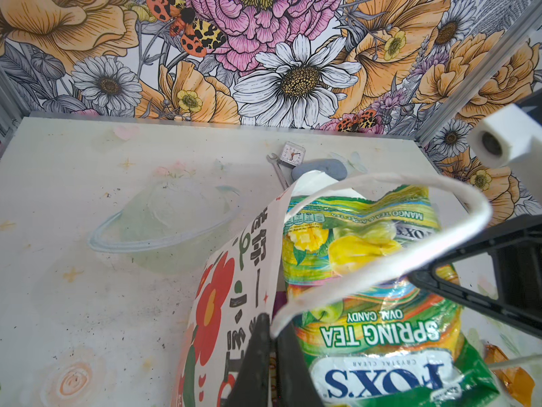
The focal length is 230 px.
Depth to the metal wrench at pixel <279, 170>, please. [m] No need to be exact. Digits only. Answer: 0.57
Depth to the small square clock at pixel <292, 153>, please. [m] No need to be exact. Digits only. Answer: 0.58
Depth to the spot at <178, 277>, please. [m] No need to be exact. Digits only. Answer: 0.39
Depth to the spot at <322, 160>, please. [m] No need to be exact. Digits only. Answer: 0.58
Depth to the spot at <181, 299>, please. [m] No need to be exact. Digits only. Answer: 0.37
Depth to the spot at <303, 39>, please. [m] No need to be exact. Digits only. Answer: 0.51
So how far away from us is the spot at <197, 321> in this picture? [m] No need to be exact. Digits only. Answer: 0.19
